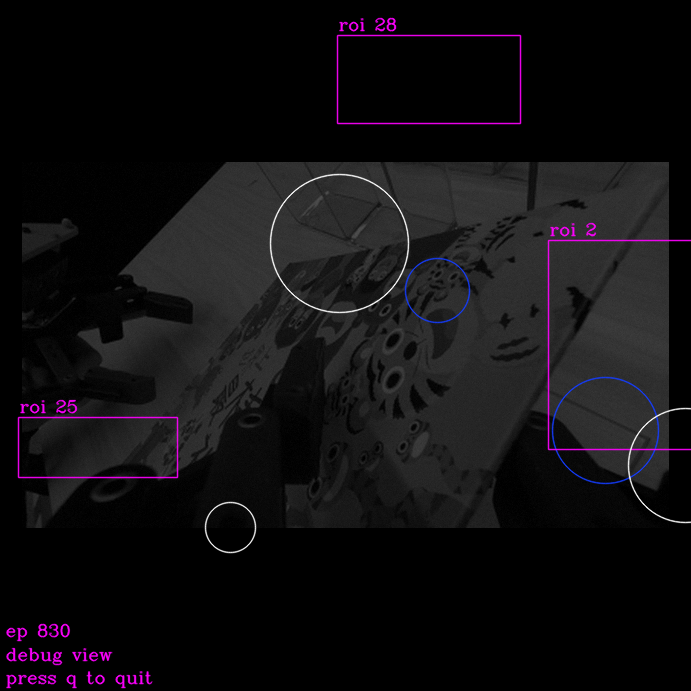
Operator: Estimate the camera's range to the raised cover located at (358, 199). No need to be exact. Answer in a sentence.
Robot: The estimated depth of the raised cover located at (358, 199) from the camera is 272 millimeters.
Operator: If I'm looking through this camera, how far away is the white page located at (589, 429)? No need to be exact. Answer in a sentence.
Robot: Looking through the camera, the white page located at (589, 429) is about 158 millimeters away.
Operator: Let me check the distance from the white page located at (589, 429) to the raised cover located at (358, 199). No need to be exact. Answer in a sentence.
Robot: The distance of the white page located at (589, 429) from the raised cover located at (358, 199) is about 224 millimeters.
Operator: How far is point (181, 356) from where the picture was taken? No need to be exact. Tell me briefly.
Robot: Point (181, 356) appears at a camera distance of 319 millimeters.
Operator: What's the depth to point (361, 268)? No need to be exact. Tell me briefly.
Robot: The range from the camera to point (361, 268) is 178 millimeters.
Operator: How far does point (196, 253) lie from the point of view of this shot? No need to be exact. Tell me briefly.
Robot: Looking through the camera, point (196, 253) is about 400 millimeters away.
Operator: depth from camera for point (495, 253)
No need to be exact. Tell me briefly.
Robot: The scene depth at point (495, 253) is 86 millimeters.
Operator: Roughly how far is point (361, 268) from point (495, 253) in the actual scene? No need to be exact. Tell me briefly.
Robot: Straight-line distance, point (361, 268) to point (495, 253): 98 millimeters.
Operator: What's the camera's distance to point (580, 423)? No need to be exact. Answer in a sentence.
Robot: Judging by eye, point (580, 423) is 160 millimeters from the camera.
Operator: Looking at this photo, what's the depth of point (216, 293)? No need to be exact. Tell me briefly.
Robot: The image puts point (216, 293) at a depth of 342 millimeters.
